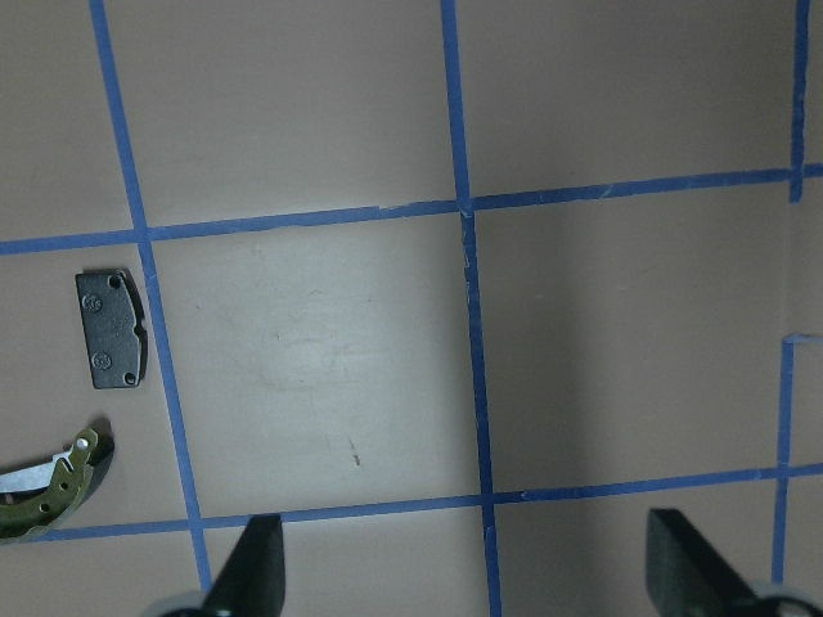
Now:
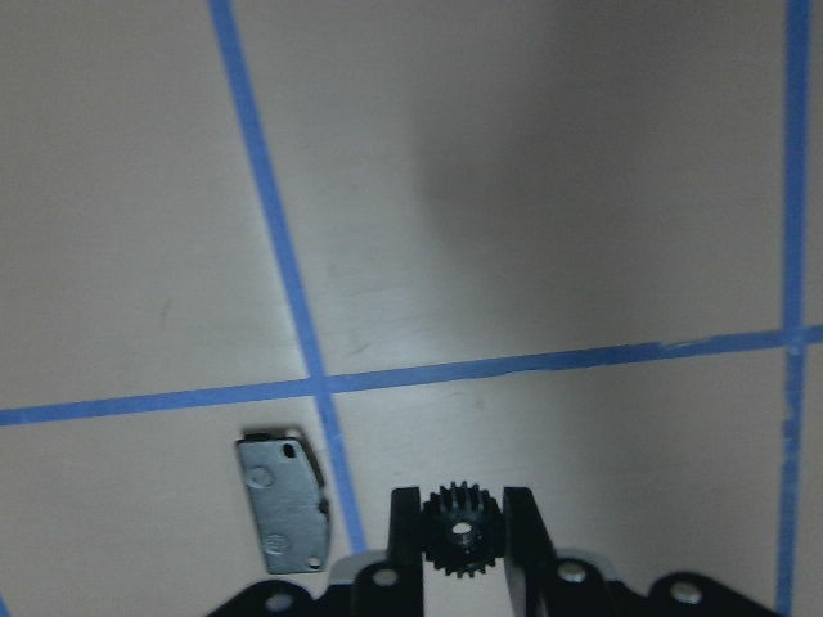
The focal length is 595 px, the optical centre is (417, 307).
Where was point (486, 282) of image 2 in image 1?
[254, 158]
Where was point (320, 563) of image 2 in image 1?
[136, 380]
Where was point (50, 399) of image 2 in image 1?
out of view
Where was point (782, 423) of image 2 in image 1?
[464, 270]
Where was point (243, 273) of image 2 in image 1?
[89, 148]
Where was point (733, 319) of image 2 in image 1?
[423, 190]
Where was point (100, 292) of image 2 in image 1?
out of view
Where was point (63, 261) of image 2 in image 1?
out of view
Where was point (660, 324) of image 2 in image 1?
[374, 193]
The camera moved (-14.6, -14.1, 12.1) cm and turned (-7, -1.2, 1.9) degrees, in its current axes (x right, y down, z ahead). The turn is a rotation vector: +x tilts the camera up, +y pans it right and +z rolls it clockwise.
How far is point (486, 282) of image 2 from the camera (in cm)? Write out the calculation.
Match in image 1: (254, 158)
Lens distortion: small
Corrected for the turn = (254, 158) rotated by (7, 1.2, -1.9) degrees = (255, 85)
Parallax in x = 255 − 486 = -231 px
Pixels from centre = 255 − 417 = -162 px
Depth = (focal length × move right − pixels from centre × move ahead) / parallax = (595 × (-14.6) − (-162) × 12.1) / (-231) = (-8687 − (-1960.2)) / (-231) = -6726.8 / (-231) = 29.1 cm
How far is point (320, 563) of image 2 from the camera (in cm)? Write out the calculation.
Match in image 1: (136, 380)
Lens distortion: small
Corrected for the turn = (136, 380) rotated by (7, 1.2, -1.9) degrees = (155, 315)
Parallax in y = 315 − 563 = -248 px
Pixels from centre = 315 − 307 = 8 px
Depth = (focal length × move down − pixels from centre × move ahead) / parallax = (595 × (-14.1) − 8 × 12.1) / (-248) = (-8389.5 − 96.8) / (-248) = -8486.3 / (-248) = 34.2 cm
